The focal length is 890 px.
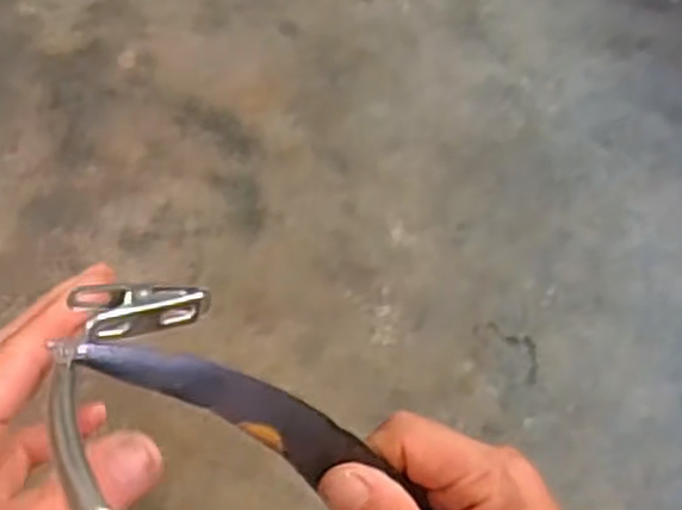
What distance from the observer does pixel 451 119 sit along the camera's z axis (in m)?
0.994

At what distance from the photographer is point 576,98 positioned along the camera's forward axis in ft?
3.342

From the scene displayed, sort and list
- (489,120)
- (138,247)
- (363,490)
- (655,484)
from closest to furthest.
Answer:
(363,490) < (655,484) < (138,247) < (489,120)

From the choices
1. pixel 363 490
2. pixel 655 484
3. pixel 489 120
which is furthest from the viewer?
pixel 489 120

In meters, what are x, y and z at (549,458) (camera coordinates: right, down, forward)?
(0.178, 0.174, 0.770)

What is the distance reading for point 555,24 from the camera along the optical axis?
1.095 meters

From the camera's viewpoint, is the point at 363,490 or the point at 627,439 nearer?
the point at 363,490

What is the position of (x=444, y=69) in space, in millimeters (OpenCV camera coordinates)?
(117, -212, 1033)

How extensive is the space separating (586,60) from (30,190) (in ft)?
2.104

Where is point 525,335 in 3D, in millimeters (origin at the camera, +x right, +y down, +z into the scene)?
(170, 75, 834)

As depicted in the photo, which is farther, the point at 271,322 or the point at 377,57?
the point at 377,57

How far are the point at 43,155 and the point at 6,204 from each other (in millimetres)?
71

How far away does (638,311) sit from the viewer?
0.869 meters

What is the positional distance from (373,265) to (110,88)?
35.5 cm

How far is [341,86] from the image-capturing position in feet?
3.285

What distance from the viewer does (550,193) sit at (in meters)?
0.931

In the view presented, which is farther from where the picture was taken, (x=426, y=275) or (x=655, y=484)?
(x=426, y=275)

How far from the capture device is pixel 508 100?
1.016 m

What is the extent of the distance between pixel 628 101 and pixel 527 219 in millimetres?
234

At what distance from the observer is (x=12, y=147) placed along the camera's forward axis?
0.902m

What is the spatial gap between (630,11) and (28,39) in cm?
71.5

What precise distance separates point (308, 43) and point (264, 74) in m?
0.078

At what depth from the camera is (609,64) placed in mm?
1057
